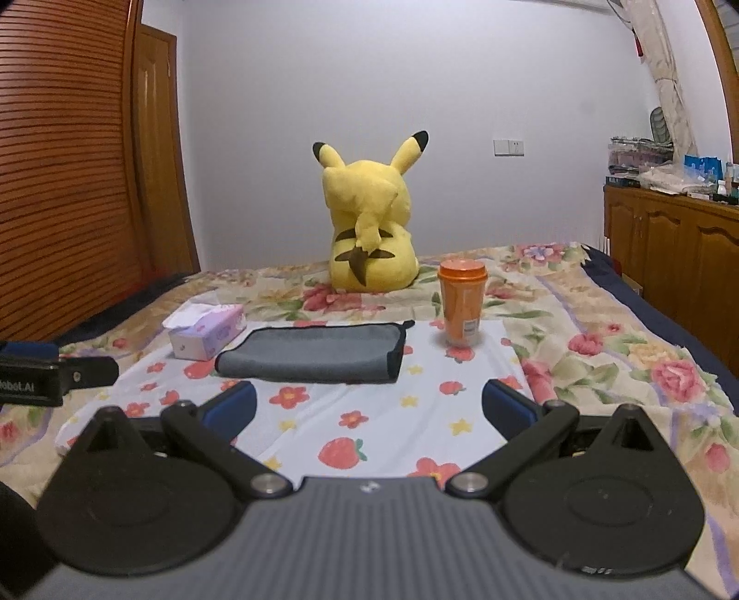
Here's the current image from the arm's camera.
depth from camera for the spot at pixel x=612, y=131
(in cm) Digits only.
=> 134.6
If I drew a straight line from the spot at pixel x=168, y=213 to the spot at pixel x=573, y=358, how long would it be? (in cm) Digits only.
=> 184.9
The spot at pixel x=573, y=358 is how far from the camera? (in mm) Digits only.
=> 436
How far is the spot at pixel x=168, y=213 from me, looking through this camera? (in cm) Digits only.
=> 150.9
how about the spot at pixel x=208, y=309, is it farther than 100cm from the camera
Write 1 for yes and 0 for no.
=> 0
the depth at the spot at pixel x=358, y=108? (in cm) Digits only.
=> 154.3
